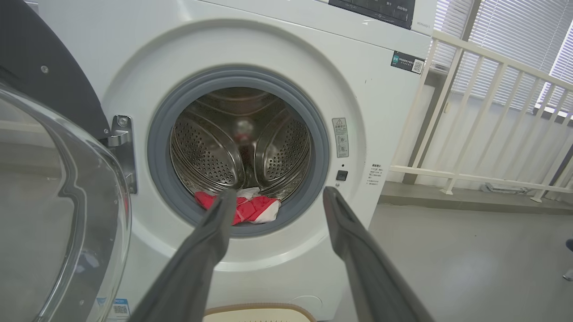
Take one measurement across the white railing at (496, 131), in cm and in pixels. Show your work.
Physical size ~ 91.0 cm
Edge pixels: (480, 182), (519, 62)
Size in pixels = sqrt((519 - 480)**2 + (182 - 62)**2) = 126 px
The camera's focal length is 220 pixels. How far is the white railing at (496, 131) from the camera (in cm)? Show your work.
Distance = focal length * physical size / size in pixels = 220 * 91.0 / 126 = 158.9 cm
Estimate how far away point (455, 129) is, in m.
1.619
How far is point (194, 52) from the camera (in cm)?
33.4
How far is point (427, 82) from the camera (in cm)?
152.1
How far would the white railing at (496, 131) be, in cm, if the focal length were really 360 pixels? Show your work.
Distance = focal length * physical size / size in pixels = 360 * 91.0 / 126 = 260.0 cm
